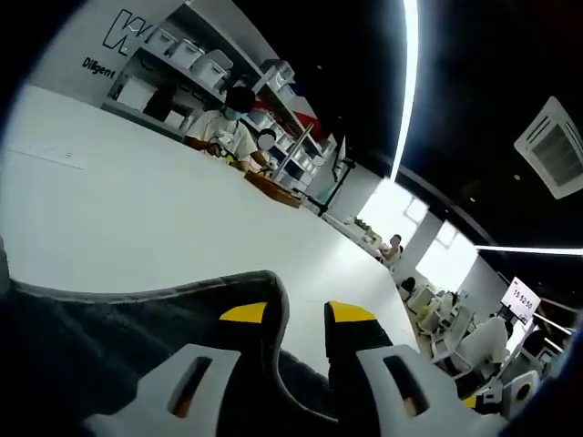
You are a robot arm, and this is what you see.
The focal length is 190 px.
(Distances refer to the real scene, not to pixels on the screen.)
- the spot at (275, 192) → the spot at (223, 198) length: 52cm
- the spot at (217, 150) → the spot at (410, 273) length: 544cm
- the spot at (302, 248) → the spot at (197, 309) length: 39cm
